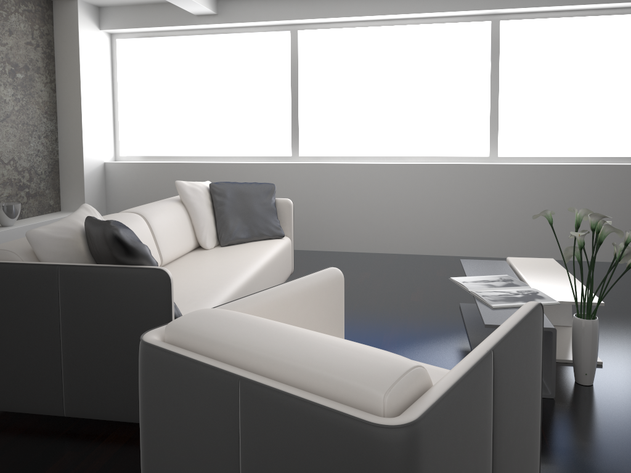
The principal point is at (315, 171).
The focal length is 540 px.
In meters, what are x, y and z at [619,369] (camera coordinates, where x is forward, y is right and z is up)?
(2.64, 1.48, -0.97)

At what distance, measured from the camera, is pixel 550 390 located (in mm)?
2373

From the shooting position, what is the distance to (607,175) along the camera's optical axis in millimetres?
4784

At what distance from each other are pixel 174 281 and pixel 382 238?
8.95 feet

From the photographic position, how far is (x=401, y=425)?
0.92 meters

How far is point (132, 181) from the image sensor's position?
227 inches

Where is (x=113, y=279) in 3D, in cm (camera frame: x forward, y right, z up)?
(206, -76, -41)

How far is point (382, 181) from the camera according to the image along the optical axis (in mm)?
5201

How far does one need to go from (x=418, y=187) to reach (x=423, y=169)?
6.9 inches

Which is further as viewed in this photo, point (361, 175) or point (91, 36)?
point (91, 36)

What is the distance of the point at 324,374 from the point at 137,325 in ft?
4.02

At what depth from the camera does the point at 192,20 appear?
18.0 ft

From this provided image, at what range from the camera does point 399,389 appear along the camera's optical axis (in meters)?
1.01

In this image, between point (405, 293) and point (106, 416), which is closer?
point (106, 416)

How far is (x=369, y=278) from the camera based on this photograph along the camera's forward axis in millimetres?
4349

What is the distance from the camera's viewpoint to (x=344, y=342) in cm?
118

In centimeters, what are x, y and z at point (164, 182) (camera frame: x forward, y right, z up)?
(568, -158, -12)

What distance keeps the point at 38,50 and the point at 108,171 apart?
1.38 meters

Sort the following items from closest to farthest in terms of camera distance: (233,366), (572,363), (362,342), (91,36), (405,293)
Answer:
(233,366) → (572,363) → (362,342) → (405,293) → (91,36)

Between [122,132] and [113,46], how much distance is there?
0.94 metres

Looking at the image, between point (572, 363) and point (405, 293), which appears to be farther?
point (405, 293)

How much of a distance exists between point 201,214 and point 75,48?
2.73m

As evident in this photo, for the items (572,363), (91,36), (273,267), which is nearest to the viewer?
(572,363)
